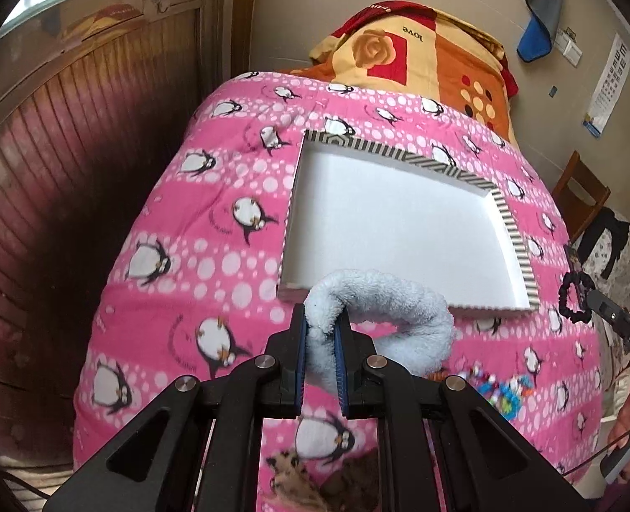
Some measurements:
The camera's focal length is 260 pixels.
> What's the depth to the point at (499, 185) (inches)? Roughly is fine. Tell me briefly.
16 inches from the camera.
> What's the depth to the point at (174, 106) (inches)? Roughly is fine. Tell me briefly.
17 inches from the camera.
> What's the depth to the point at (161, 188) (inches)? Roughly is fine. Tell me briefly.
10 inches from the camera.
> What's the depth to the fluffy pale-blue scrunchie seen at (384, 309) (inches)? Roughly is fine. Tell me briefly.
4 inches from the camera.
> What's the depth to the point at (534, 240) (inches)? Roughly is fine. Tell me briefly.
14 inches from the camera.
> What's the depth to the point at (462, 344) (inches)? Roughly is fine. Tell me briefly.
9 inches from the camera.
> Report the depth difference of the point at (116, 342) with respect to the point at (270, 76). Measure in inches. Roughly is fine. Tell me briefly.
Approximately -9 inches.
